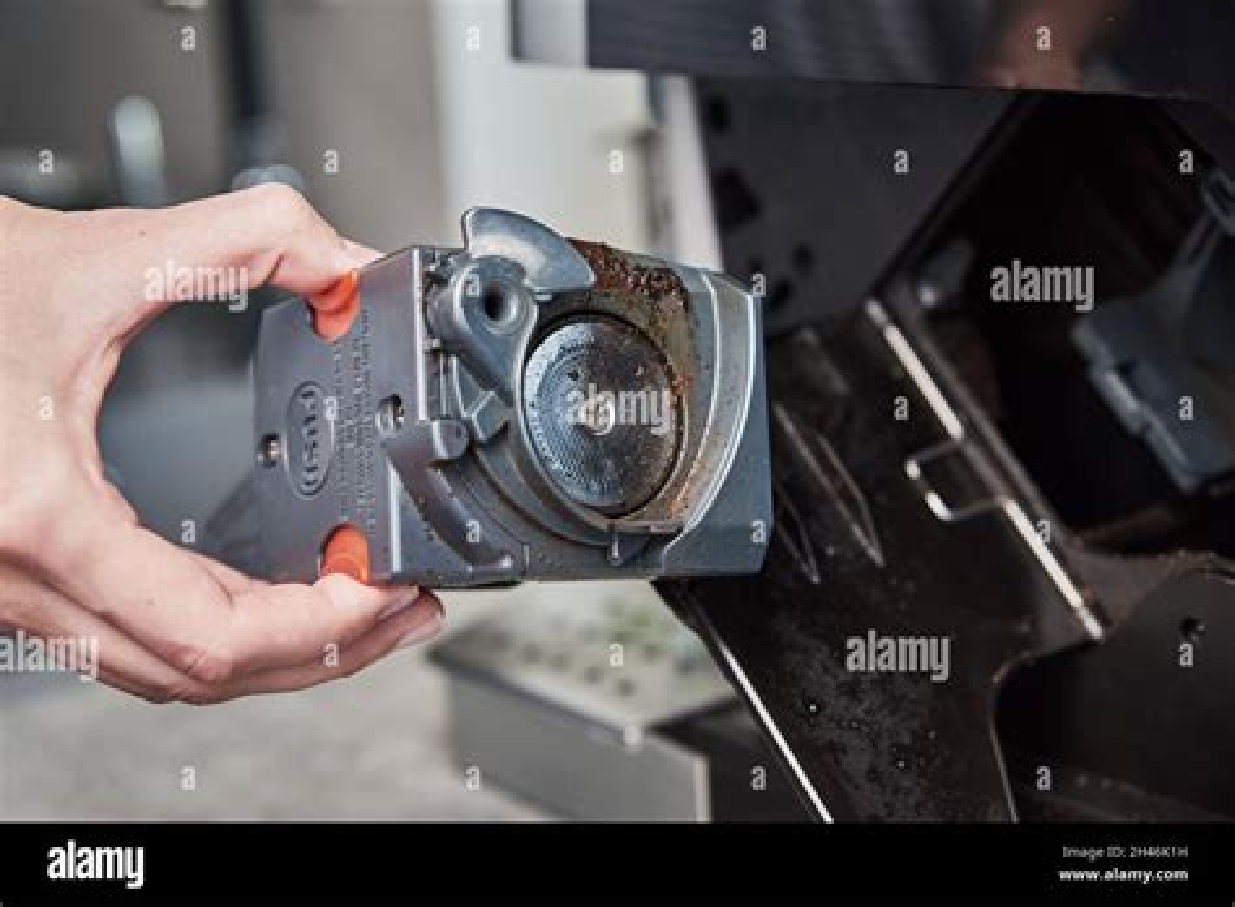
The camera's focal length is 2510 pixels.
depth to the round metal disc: 57.0 centimeters
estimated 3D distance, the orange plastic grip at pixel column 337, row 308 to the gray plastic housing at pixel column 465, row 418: 5.3 centimeters
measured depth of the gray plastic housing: 54.6 centimeters
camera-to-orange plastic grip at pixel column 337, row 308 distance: 58.0 centimeters
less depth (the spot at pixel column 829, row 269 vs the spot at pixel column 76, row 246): the spot at pixel column 76, row 246
